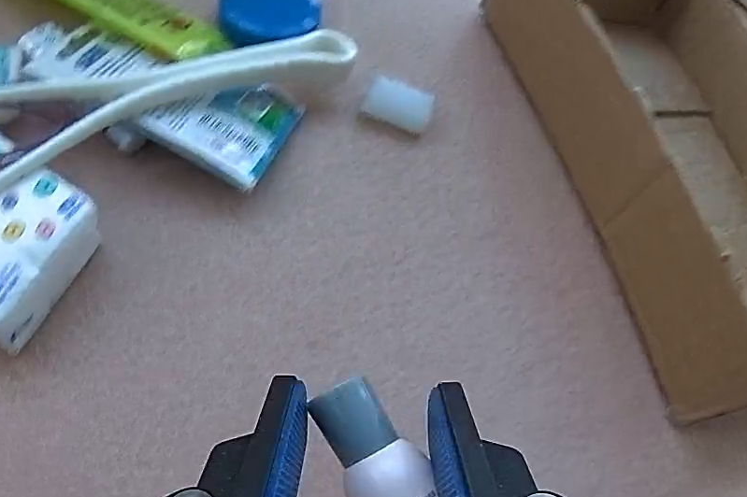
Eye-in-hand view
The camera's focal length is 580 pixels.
Query: In the real world, how wide is the grey cap located at column 351, row 414? Report lengths in inches.
Result: 0.6 inches
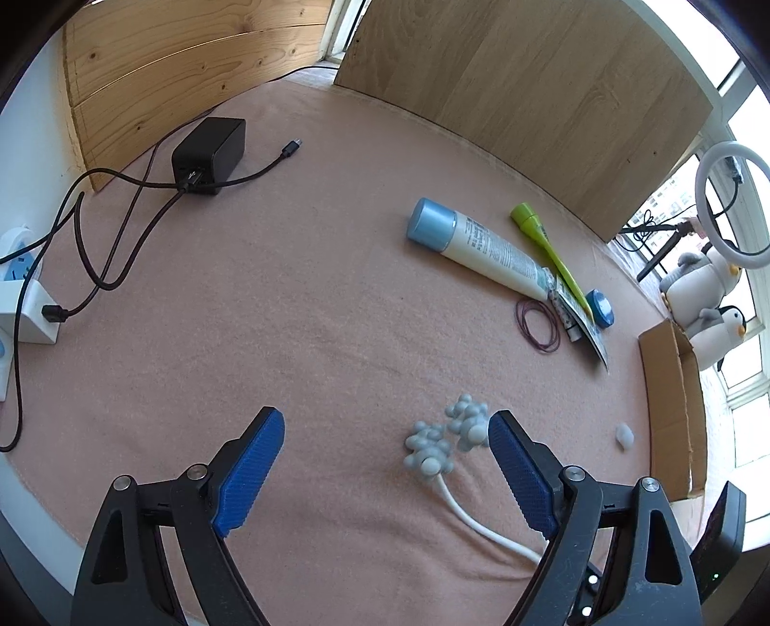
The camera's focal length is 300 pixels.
Query: In the real world, how wide is the blue cap located at column 431, row 225? Report lengths in inches.
Result: 1.3 inches
